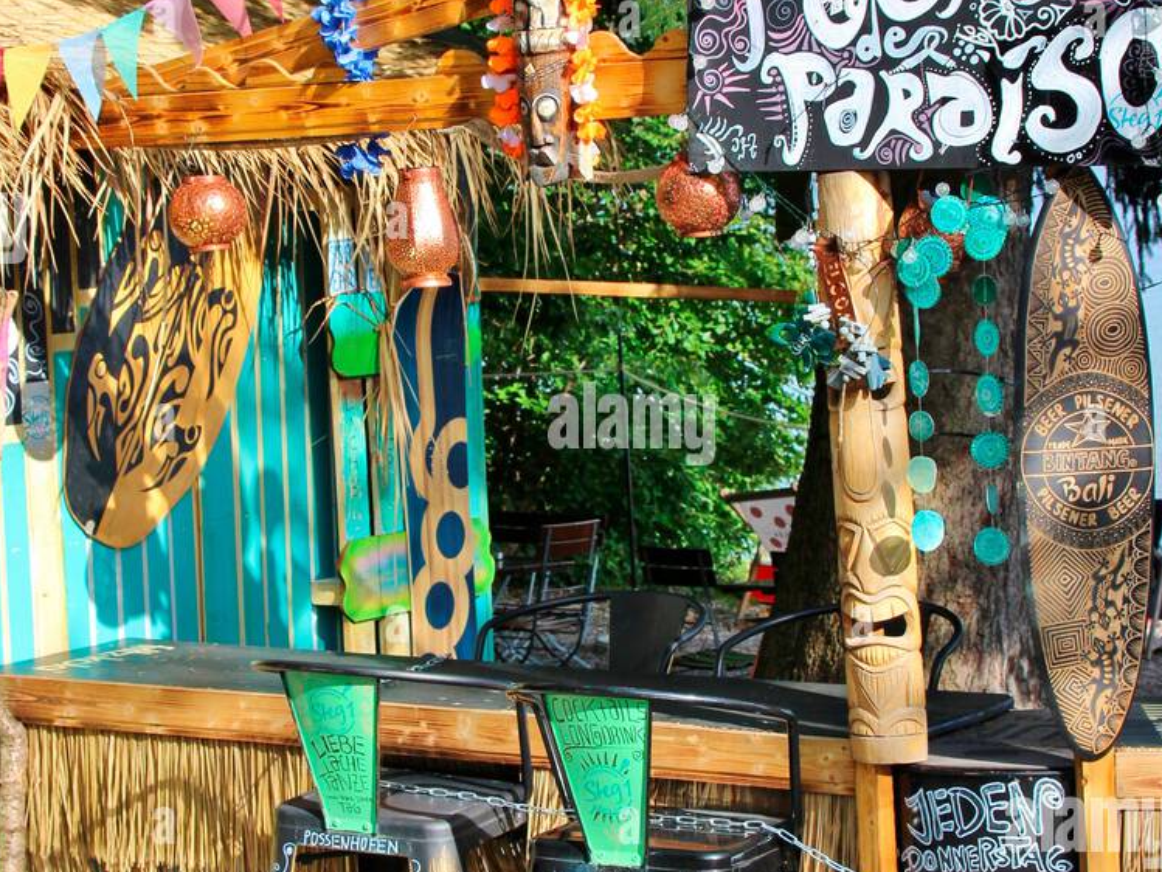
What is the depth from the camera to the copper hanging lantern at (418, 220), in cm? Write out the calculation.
Edge pixels: (418, 168), (425, 288)
Physical size across the view ~ 29.6 cm
Size in the image = sqrt((425 - 418)**2 + (288 - 168)**2) = 120 px
Focal length ~ 1970 px
Distance = focal length * physical size / size in the image = 1970 * 29.6 / 120 = 485.9 cm
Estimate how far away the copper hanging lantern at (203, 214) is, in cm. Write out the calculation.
Edge pixels: (166, 214), (250, 214)
Physical size across the view ~ 21.0 cm
Size in the image = 250 - 166 = 84 px
Distance = focal length * physical size / size in the image = 1970 * 21.0 / 84 = 492.5 cm
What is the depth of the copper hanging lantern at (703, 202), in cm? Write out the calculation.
Edge pixels: (655, 196), (741, 196)
Physical size across the view ~ 18.1 cm
Size in the image = 741 - 655 = 86 px
Distance = focal length * physical size / size in the image = 1970 * 18.1 / 86 = 414.6 cm
